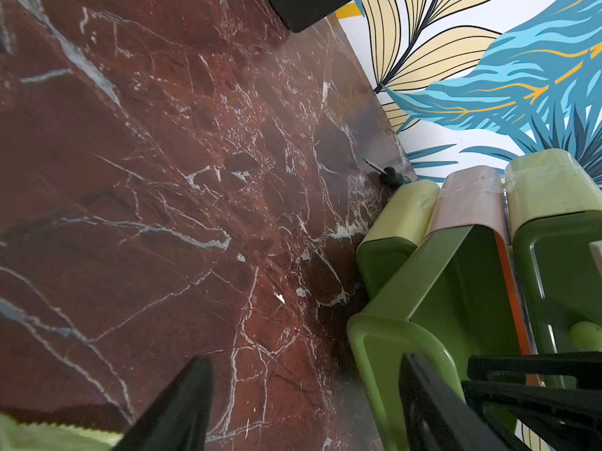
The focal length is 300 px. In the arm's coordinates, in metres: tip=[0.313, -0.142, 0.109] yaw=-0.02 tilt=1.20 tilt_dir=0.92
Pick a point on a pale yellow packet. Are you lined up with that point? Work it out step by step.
Pale yellow packet: pixel (41, 443)
Where the gripper would land, going straight down: (142, 353)
Offset right in the image: about -0.037 m
Offset up in the image: about -0.023 m
Image right, in the arm's axes = (cos(yaw), sin(yaw)) = (cos(-0.02), sin(-0.02)) = (1.000, -0.020)
Image up, in the arm's axes = (-sin(yaw), cos(yaw)) = (0.020, 1.000)
Move = offset right * image right + offset up * image up = -0.037 * (1.000, -0.020) + (-0.023) * (0.020, 1.000) = (-0.037, -0.022) m
Goal = tip + move = (0.313, -0.142) + (-0.037, -0.022) = (0.276, -0.164) m
Length of the move = sqrt((-0.037)^2 + (-0.022)^2) = 0.043 m
Lined up (within 0.02 m)? 0.043 >= 0.02, so no
